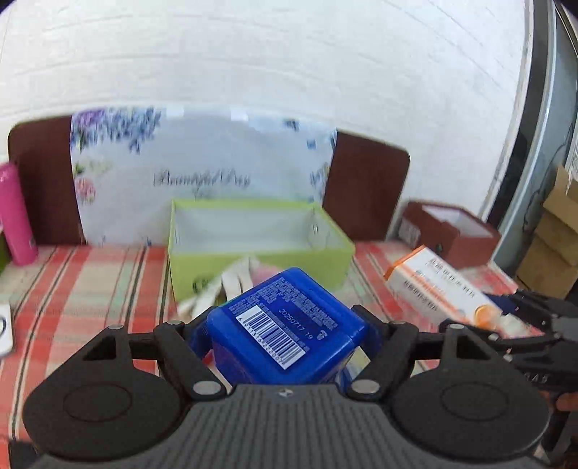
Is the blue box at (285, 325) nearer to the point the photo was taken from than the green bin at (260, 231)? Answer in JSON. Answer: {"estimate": true}
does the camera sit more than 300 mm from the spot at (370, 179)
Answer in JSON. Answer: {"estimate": true}
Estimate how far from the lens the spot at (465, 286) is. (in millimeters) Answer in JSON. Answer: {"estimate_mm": 202}
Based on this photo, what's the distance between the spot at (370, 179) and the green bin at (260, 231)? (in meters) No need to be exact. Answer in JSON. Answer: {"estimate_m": 0.26}
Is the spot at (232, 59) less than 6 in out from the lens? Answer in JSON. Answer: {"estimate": false}
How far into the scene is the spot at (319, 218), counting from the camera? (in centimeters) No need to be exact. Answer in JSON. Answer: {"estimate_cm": 52}
